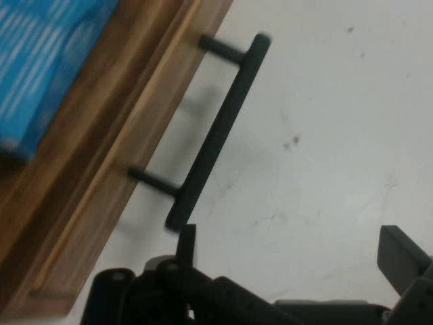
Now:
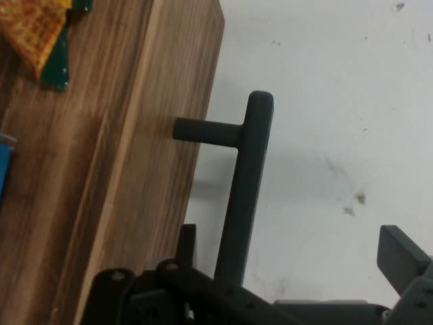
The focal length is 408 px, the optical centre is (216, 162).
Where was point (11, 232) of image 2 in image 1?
[109, 39]
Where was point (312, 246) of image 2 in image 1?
[256, 162]
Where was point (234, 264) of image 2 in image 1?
[221, 133]
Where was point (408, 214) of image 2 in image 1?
[322, 158]
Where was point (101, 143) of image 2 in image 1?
[180, 10]
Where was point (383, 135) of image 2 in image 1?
[319, 106]
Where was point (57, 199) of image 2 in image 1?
[146, 30]
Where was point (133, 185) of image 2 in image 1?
[178, 54]
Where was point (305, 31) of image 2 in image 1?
[286, 25]
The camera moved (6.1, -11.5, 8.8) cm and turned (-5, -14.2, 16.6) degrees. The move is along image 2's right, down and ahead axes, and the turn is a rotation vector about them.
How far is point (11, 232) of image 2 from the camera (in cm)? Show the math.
In image 1: (109, 39)
Lens distortion: small
With the camera's turn undone = (109, 39) rotated by (5, 14.2, -16.6) degrees = (175, 27)
Parallax in y = 27 - 232 = -205 px
Pixels from centre = 27 - 162 = -135 px
Depth = (focal length · move down - pixels from centre · move ahead) / parallax = (408 · (-11.5) - (-135) · 8.8) / (-205) = (-4692 - (-1188)) / (-205) = -3504 / (-205) = 17.1 cm
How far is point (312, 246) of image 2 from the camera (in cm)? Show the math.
In image 1: (256, 162)
Lens distortion: small
With the camera's turn undone = (256, 162) rotated by (5, 14.2, -16.6) degrees = (355, 98)
Parallax in y = 98 - 246 = -148 px
Pixels from centre = 98 - 162 = -64 px
Depth = (focal length · move down - pixels from centre · move ahead) / parallax = (408 · (-11.5) - (-64) · 8.8) / (-148) = (-4692 - (-563.2)) / (-148) = -4128.8 / (-148) = 27.9 cm
